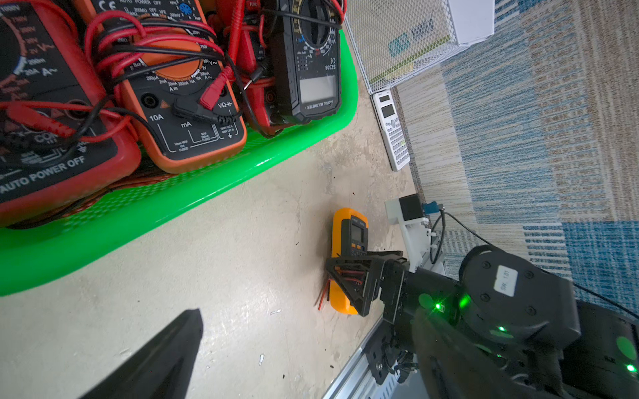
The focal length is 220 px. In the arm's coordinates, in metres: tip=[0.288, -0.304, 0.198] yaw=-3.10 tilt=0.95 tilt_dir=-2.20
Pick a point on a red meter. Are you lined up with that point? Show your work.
Red meter: at (45, 69)
Spot straight below the gripper: (192, 278)
Offset right in the image: about -0.107 m
Offset up in the image: about 0.118 m
Image right, in the arm's axes = (cos(yaw), sin(yaw)) = (cos(-3.10), sin(-3.10)) = (-0.999, -0.042)
Image up, in the arm's axes = (-sin(yaw), cos(yaw)) = (0.042, -0.999)
Move = offset right * image right + offset up * image up = -0.107 * (-0.999, -0.042) + 0.118 * (0.042, -0.999) = (0.112, -0.113) m
Target = tip + move = (0.288, -0.304) + (0.112, -0.113) = (0.400, -0.417) m
Distance to move = sqrt(0.112^2 + (-0.113)^2) = 0.159 m
Lined up (within 0.02 m)? 0.159 >= 0.02, so no
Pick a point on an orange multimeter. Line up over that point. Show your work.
Orange multimeter: at (349, 220)
Spot straight below the gripper: (192, 278)
Offset right in the image: about 0.197 m
Offset up in the image: about 0.064 m
Image right, in the arm's axes = (cos(yaw), sin(yaw)) = (cos(-3.10), sin(-3.10)) = (-0.999, -0.042)
Image up, in the arm's axes = (-sin(yaw), cos(yaw)) = (0.042, -0.999)
Move = offset right * image right + offset up * image up = 0.197 * (-0.999, -0.042) + 0.064 * (0.042, -0.999) = (-0.194, -0.072) m
Target = tip + move = (0.288, -0.304) + (-0.194, -0.072) = (0.094, -0.376) m
Distance to move = sqrt((-0.194)^2 + (-0.072)^2) = 0.207 m
Lined up before the move (within 0.02 m)? 0.207 >= 0.02, so no
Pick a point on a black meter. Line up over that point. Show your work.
Black meter: at (303, 42)
Spot straight below the gripper: (192, 278)
Offset right in the image: about 0.025 m
Offset up in the image: about 0.175 m
Image right, in the arm's axes = (cos(yaw), sin(yaw)) = (cos(-3.10), sin(-3.10)) = (-0.999, -0.042)
Image up, in the arm's axes = (-sin(yaw), cos(yaw)) = (0.042, -0.999)
Move = offset right * image right + offset up * image up = 0.025 * (-0.999, -0.042) + 0.175 * (0.042, -0.999) = (-0.018, -0.176) m
Target = tip + move = (0.288, -0.304) + (-0.018, -0.176) = (0.270, -0.480) m
Distance to move = sqrt((-0.018)^2 + (-0.176)^2) = 0.177 m
Lined up before the move (within 0.02 m)? 0.177 >= 0.02, so no
